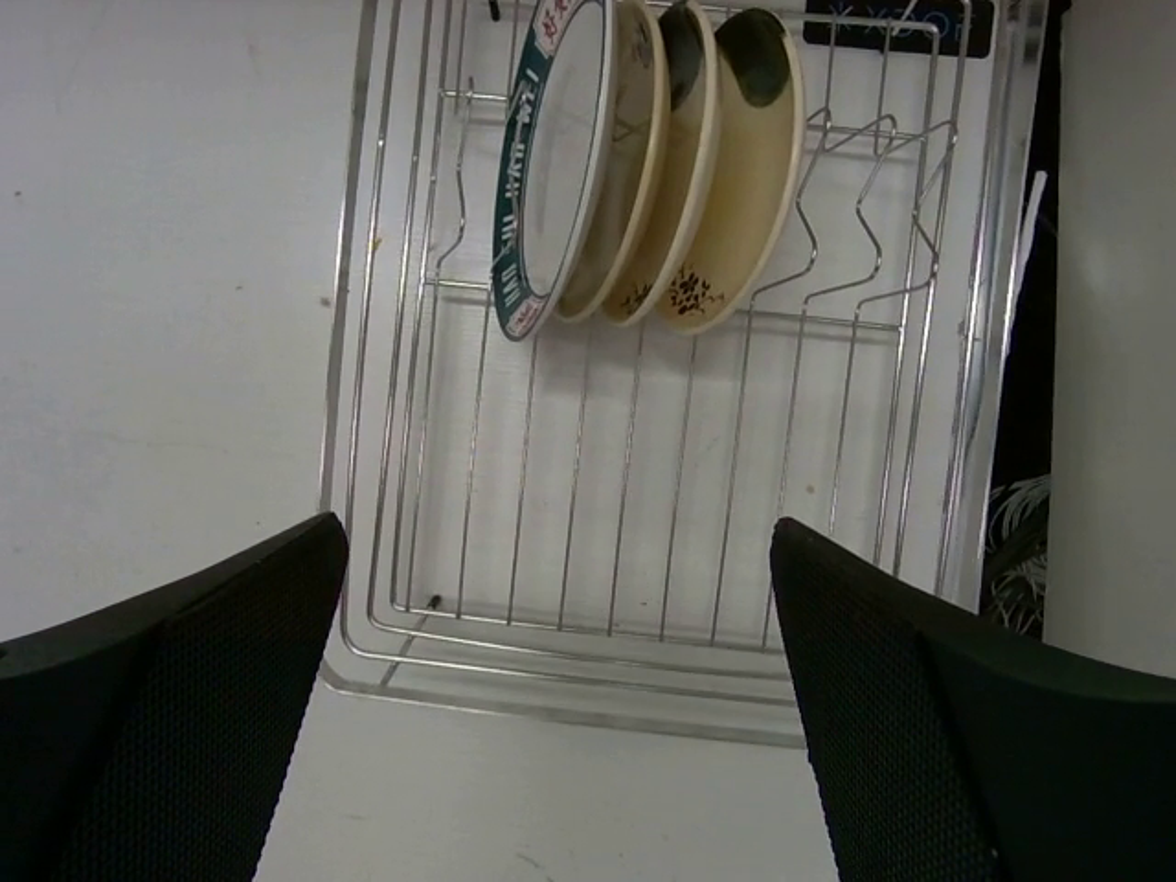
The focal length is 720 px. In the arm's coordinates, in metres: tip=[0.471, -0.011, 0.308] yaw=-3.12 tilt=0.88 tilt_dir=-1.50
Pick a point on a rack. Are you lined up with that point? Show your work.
Rack: at (561, 500)
Where the gripper would land if lowered vertically: (601, 476)
Error right in the picture ≈ -0.024 m
Error up in the picture ≈ -0.015 m
Picture right, in the arm's axes = (cos(yaw), sin(yaw)) = (cos(-3.12), sin(-3.12)) = (-1.000, -0.022)
Picture up, in the arm's axes = (-sin(yaw), cos(yaw)) = (0.022, -1.000)
Move = error right × picture right + error up × picture up = -0.024 × (-1.000, -0.022) + (-0.015) × (0.022, -1.000) = (0.024, 0.016) m
New position = tip + move = (0.471, -0.011) + (0.024, 0.016) = (0.495, 0.005) m
Distance to move = √(0.024² + 0.016²) = 0.029 m
Lined up (within 0.02 m)? 0.029 ≥ 0.02, so no
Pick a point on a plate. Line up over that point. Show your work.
Plate: at (565, 83)
Where the gripper would land if lowered vertically: (601, 476)
Error right in the picture ≈ -0.018 m
Error up in the picture ≈ 0.198 m
Picture right, in the arm's axes = (cos(yaw), sin(yaw)) = (cos(-3.12), sin(-3.12)) = (-1.000, -0.022)
Picture up, in the arm's axes = (-sin(yaw), cos(yaw)) = (0.022, -1.000)
Move = error right × picture right + error up × picture up = -0.018 × (-1.000, -0.022) + 0.198 × (0.022, -1.000) = (0.022, -0.198) m
New position = tip + move = (0.471, -0.011) + (0.022, -0.198) = (0.493, -0.209) m
Distance to move = √(0.022² + (-0.198)²) = 0.199 m
Lined up already (within 0.02 m)? 0.199 ≥ 0.02, so no
